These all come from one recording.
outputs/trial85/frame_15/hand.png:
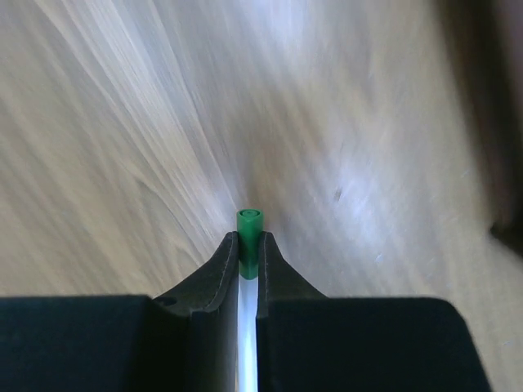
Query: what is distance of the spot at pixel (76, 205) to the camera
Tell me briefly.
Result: Close to 0.185 m.
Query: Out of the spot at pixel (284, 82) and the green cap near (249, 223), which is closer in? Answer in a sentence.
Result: The green cap near (249, 223) is closest.
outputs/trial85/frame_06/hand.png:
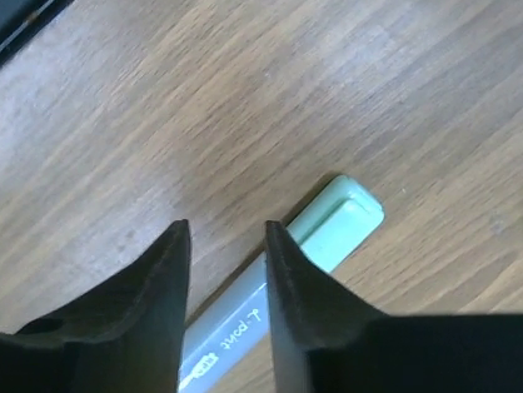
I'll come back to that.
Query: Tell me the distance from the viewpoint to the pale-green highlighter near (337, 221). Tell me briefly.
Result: About 0.177 m from the camera.
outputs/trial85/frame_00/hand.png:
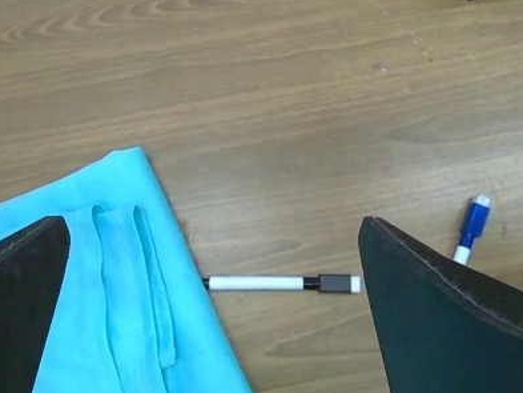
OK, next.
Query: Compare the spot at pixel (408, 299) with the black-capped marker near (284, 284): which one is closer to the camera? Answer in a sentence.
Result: The spot at pixel (408, 299) is closer to the camera.
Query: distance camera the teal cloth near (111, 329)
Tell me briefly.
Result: Estimated at 0.351 m.
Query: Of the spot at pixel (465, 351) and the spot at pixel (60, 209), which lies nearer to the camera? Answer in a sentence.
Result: The spot at pixel (465, 351) sits closer.
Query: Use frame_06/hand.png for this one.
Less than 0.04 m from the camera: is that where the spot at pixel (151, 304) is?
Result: no
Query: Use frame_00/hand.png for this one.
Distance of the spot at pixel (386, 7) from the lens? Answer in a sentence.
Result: The depth is 0.423 m.
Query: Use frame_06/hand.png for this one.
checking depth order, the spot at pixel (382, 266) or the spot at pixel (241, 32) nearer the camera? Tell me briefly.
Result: The spot at pixel (241, 32), it seems.
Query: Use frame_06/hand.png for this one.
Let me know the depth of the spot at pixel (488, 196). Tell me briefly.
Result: Roughly 0.191 m from the viewpoint.
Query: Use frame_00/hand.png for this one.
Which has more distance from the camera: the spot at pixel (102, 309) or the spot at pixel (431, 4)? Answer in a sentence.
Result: That's the spot at pixel (431, 4).
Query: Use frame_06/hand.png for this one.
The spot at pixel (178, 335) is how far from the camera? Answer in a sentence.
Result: The depth is 0.121 m.
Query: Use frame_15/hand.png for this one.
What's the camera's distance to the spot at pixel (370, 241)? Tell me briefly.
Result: Somewhere near 0.184 m.
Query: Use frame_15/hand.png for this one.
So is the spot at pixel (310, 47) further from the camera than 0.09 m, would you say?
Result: yes
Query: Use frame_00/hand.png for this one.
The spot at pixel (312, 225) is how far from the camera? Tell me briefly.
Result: About 0.391 m from the camera.
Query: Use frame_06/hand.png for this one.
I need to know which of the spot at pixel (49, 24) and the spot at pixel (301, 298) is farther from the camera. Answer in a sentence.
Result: The spot at pixel (49, 24) is deeper.
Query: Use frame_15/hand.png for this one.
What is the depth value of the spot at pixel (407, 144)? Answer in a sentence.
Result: Its depth is about 0.166 m.
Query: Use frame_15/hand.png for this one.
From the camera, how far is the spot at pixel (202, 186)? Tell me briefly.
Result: Roughly 0.178 m.
